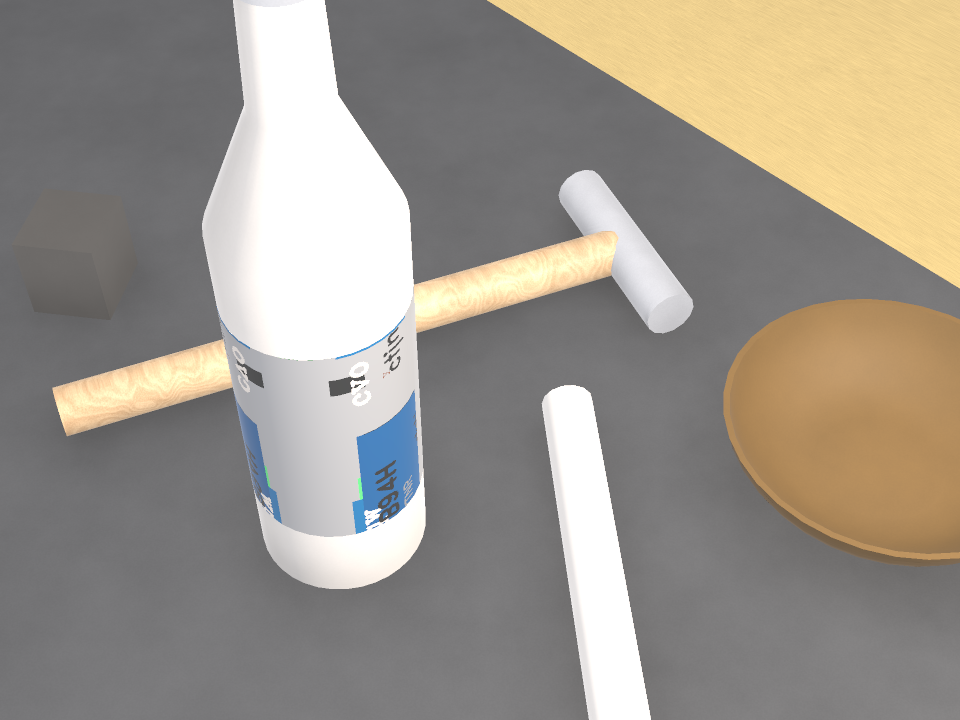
does point x=897, y=328 sit further than 300 mm away from the lens
Answer: Yep
Point x=310, y=332 — depth? A rough figure will do.
Answer: 488 mm
Range to the hammer at x=434, y=307? A rough figure will do.
Answer: 701 mm
distance from camera to the bowl at x=855, y=426? A rough figure will do.
Answer: 667 mm
Say whether point x=501, y=301 is located less than 510 mm from the camera that shot this.
Answer: Nope
how far away is point x=369, y=133 from the camera in this shot
A rough figure will do.
Answer: 835 mm
